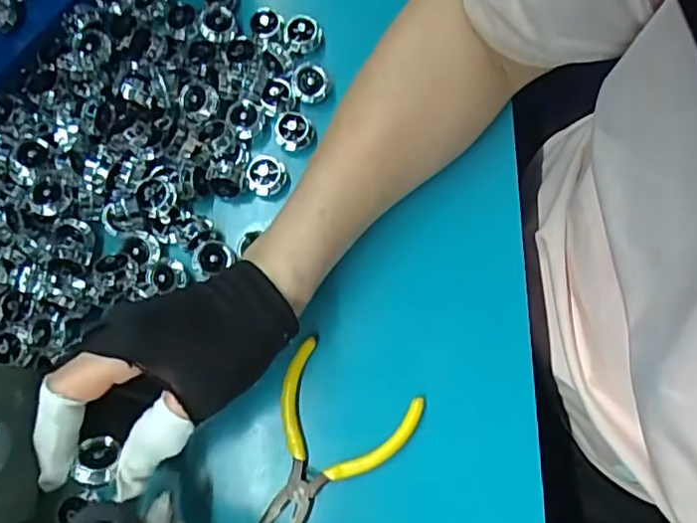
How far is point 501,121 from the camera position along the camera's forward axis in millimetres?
392

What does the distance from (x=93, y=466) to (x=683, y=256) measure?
0.30 m

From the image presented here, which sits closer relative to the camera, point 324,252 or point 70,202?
point 324,252

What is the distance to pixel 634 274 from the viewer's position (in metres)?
0.33

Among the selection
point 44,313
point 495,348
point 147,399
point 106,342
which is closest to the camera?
point 106,342

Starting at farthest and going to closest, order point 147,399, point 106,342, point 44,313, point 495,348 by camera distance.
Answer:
point 495,348, point 44,313, point 147,399, point 106,342

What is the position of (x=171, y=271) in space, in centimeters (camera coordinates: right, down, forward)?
(-10.7, 0.6, 37.4)

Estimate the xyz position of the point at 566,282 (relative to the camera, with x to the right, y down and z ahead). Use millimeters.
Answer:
(155, 15, 423)

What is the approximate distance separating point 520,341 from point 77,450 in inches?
12.03

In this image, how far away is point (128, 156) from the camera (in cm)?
38.6

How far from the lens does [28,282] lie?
1.198 feet

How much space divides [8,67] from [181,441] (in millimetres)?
279

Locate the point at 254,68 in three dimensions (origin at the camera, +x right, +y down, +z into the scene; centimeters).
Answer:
(-6.1, -12.6, 39.6)

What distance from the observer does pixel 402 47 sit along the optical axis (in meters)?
0.34

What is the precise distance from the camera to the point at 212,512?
37.8 centimetres

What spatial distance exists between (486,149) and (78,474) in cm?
30.0

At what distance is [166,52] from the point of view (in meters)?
0.40

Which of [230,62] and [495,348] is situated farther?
[495,348]

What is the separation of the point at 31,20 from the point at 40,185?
116 millimetres

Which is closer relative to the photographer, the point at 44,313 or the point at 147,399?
the point at 147,399

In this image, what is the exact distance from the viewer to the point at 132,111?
0.38m

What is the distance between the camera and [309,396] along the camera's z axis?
0.37m

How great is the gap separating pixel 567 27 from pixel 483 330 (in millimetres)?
227
